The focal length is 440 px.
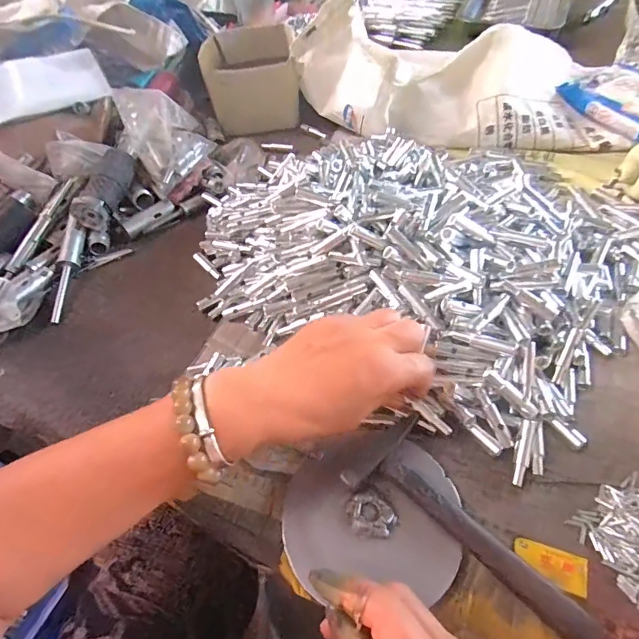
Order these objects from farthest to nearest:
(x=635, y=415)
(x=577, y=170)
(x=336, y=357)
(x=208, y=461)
(x=577, y=170) → (x=635, y=415) → (x=336, y=357) → (x=208, y=461)

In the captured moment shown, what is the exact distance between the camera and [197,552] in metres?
0.430

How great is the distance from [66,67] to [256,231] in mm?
392

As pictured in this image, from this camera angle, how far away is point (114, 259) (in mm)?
536

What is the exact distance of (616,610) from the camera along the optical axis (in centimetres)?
27.5

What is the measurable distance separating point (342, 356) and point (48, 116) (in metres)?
0.560

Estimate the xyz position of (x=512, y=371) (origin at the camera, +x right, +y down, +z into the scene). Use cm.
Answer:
(16.3, 4.4, 36.9)

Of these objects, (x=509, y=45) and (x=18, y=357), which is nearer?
(x=18, y=357)

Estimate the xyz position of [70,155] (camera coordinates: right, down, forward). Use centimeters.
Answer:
(-32.9, -21.6, 57.7)

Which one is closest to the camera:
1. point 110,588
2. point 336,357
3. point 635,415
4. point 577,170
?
point 336,357

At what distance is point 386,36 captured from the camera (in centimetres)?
84.6

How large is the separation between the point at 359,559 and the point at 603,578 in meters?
0.161

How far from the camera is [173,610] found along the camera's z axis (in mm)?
408

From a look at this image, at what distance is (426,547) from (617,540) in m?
0.132

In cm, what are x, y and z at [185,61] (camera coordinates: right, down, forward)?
(-21.8, -41.7, 70.9)

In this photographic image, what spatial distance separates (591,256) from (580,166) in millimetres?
186

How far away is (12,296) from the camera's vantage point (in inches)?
17.93

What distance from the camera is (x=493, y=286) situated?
1.283 feet

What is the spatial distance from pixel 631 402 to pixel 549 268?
0.132 metres

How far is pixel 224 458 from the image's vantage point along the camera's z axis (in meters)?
0.275

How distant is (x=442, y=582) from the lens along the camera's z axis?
0.286 metres

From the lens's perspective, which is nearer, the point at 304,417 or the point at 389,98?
the point at 304,417
